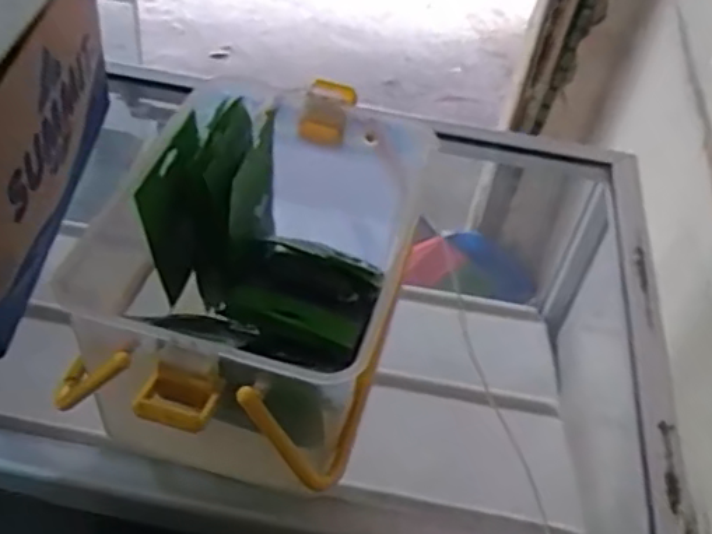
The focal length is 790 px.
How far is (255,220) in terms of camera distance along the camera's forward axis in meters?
0.60

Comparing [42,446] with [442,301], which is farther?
[442,301]

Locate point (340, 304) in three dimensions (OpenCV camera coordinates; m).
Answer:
(-0.012, 0.028, 0.603)

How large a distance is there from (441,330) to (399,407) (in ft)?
0.50

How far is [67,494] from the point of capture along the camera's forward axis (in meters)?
0.54

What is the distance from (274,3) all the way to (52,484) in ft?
7.19

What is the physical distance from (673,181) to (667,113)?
0.13m

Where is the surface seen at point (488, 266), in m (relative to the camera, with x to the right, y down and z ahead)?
(0.288, -0.002, 1.713)

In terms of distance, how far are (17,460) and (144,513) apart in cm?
9.3

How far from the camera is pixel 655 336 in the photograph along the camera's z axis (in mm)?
690

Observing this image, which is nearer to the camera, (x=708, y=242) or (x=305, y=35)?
(x=708, y=242)

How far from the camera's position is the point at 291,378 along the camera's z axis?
0.43 metres

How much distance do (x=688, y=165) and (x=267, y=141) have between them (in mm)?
842

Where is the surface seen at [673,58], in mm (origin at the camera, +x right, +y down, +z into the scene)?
(503, -331, 1260)

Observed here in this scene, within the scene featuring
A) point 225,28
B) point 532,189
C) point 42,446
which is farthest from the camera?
point 225,28

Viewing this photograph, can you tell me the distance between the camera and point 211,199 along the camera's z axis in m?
0.55

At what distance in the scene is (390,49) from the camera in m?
2.63

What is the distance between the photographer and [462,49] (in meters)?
2.70

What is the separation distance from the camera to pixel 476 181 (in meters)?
1.65

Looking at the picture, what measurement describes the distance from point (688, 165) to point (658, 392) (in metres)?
0.66

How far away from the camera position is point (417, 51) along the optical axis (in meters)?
2.63

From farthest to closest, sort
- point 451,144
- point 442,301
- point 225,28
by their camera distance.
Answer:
point 225,28, point 442,301, point 451,144

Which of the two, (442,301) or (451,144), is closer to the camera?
(451,144)
